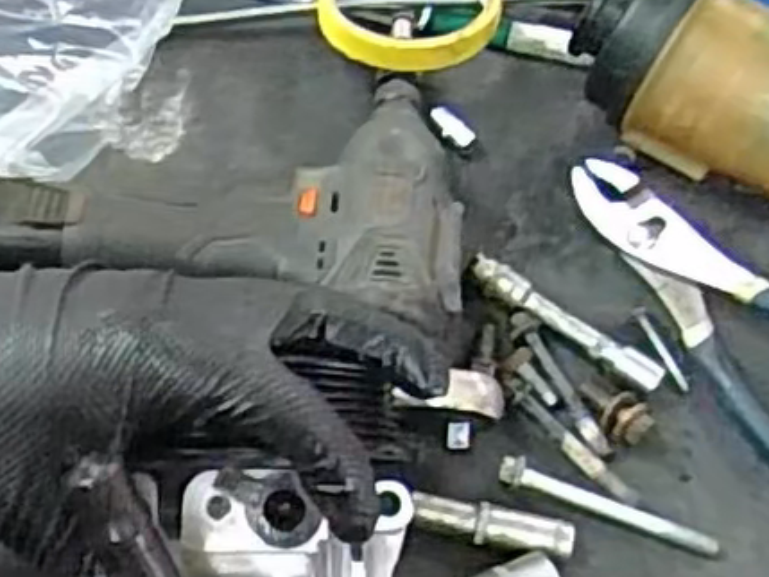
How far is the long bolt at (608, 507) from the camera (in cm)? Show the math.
Edge pixels: (498, 467), (720, 547)
True size ≈ 9.4 cm
Apparent size = √((720 − 498)² + (547 − 467)²) = 236 px
Focal length ≈ 1130 px
Depth = focal length × true size ÷ apparent size = 1130 × 9.4 ÷ 236 = 45.0 cm
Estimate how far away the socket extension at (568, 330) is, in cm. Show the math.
Edge pixels: (472, 264), (661, 385)
True size ≈ 9.7 cm
Apparent size = √((661 − 472)² + (385 − 264)²) = 224 px
Depth = focal length × true size ÷ apparent size = 1130 × 9.7 ÷ 224 = 48.9 cm
